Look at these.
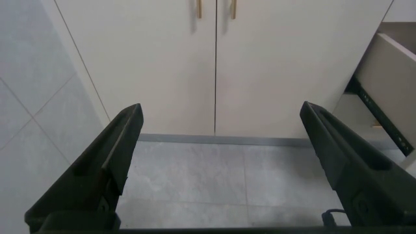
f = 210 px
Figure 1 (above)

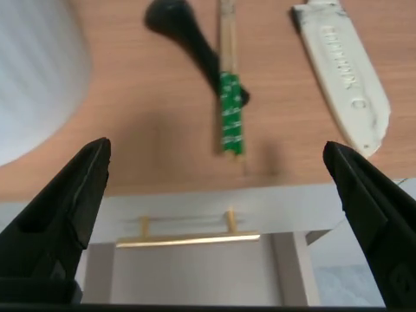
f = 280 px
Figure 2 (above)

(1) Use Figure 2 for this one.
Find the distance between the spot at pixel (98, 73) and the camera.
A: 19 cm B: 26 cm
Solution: B: 26 cm
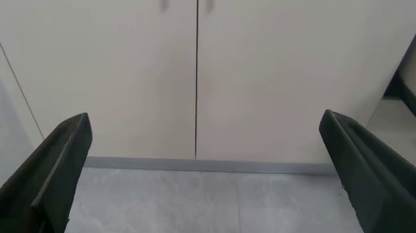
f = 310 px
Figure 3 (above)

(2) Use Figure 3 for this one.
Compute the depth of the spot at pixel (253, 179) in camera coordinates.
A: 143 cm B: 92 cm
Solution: B: 92 cm
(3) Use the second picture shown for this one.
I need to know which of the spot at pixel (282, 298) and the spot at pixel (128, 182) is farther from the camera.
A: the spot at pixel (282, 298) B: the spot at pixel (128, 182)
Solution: A: the spot at pixel (282, 298)
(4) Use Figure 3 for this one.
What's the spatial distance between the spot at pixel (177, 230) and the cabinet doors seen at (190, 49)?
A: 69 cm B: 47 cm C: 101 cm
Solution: B: 47 cm
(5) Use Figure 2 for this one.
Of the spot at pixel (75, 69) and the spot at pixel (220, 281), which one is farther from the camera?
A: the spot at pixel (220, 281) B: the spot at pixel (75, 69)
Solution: A: the spot at pixel (220, 281)
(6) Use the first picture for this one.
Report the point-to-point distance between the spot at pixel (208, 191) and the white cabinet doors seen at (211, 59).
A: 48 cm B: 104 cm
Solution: A: 48 cm
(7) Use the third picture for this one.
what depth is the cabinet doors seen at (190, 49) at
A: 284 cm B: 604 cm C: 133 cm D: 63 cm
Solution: D: 63 cm
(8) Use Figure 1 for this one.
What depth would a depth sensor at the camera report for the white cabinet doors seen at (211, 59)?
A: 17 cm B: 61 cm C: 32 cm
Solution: B: 61 cm
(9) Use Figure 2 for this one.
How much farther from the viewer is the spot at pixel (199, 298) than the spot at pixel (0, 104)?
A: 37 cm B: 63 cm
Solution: A: 37 cm
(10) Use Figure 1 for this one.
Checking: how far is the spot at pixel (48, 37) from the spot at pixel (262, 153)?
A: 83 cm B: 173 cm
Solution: A: 83 cm
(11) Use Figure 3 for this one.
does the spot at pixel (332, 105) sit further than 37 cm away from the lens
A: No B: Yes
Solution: B: Yes
